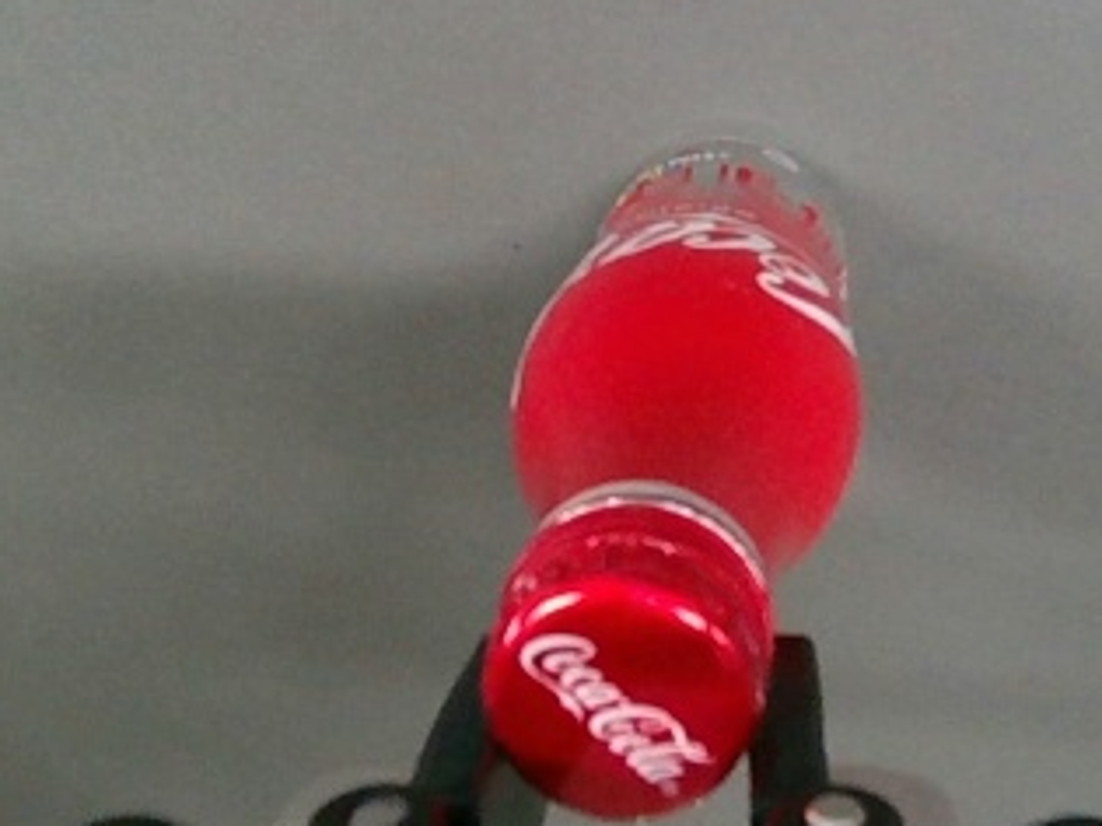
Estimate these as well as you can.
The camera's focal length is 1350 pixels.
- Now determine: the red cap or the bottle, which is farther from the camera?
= bottle
